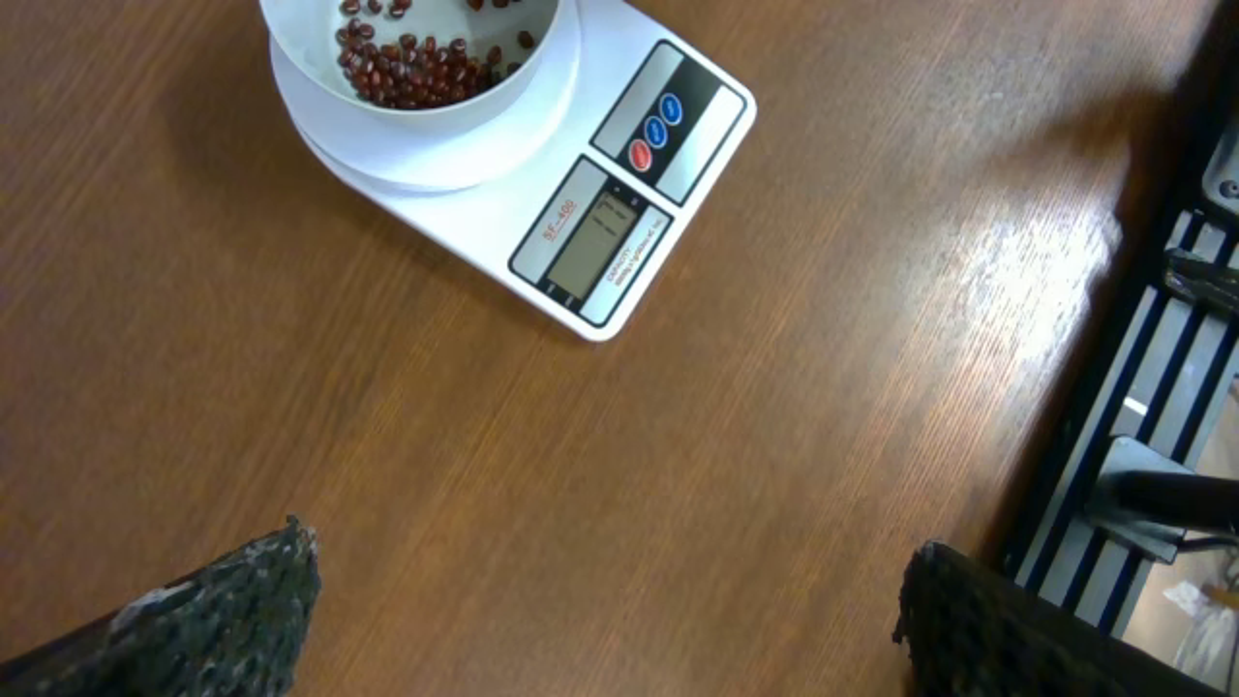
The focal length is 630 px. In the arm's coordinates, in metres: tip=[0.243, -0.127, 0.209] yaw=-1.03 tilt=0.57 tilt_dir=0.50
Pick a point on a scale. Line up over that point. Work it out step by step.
Scale: at (556, 194)
Where the gripper would land: (605, 468)
Error right in the picture ≈ -0.027 m
Error up in the picture ≈ 0.132 m
Picture right, in the arm's axes = (cos(yaw), sin(yaw)) = (cos(-1.03), sin(-1.03)) = (0.515, -0.857)
Picture up, in the arm's axes = (-sin(yaw), cos(yaw)) = (0.857, 0.515)
Move = error right × picture right + error up × picture up = -0.027 × (0.515, -0.857) + 0.132 × (0.857, 0.515) = (0.099, 0.091) m
Goal = tip + move = (0.243, -0.127) + (0.099, 0.091) = (0.342, -0.036) m
Length of the move = √(0.099² + 0.091²) = 0.134 m
Lined up before the move (within 0.02 m)? 0.134 ≥ 0.02, so no
